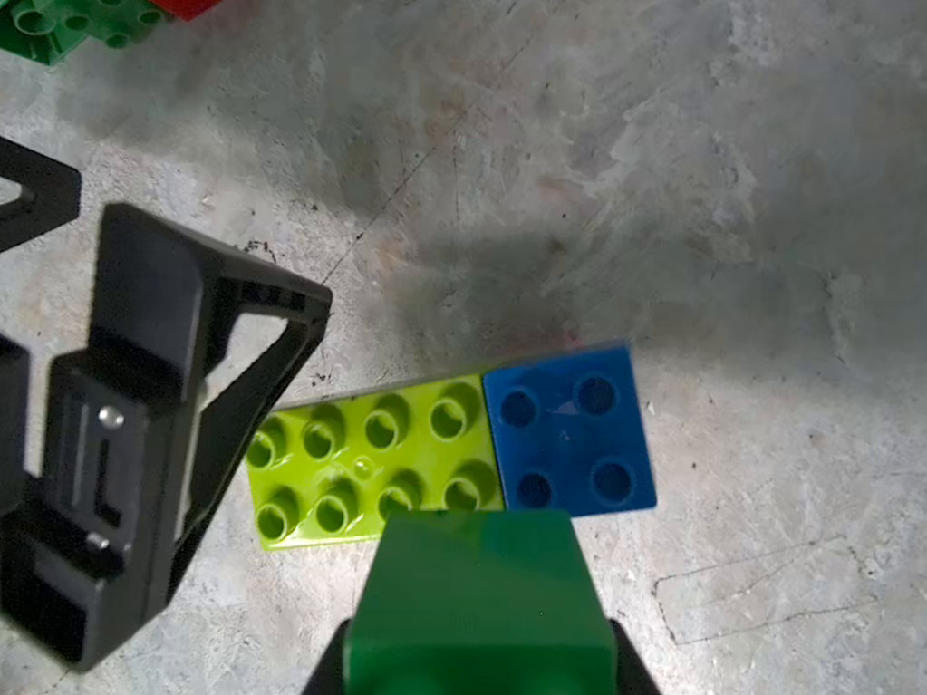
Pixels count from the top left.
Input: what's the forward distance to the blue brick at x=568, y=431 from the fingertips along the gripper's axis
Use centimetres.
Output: Around 4.3 centimeters
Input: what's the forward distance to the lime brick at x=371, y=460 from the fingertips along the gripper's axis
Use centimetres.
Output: Around 5.2 centimeters
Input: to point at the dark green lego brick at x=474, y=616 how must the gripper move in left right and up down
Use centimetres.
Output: Right by 0.0 centimeters; up by 2.2 centimeters
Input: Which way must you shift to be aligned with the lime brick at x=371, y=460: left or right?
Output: Left
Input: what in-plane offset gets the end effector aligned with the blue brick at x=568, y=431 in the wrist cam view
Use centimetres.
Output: Right by 2.1 centimeters; up by 0.7 centimeters
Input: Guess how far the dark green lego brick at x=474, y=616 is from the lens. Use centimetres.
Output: Around 7.6 centimeters
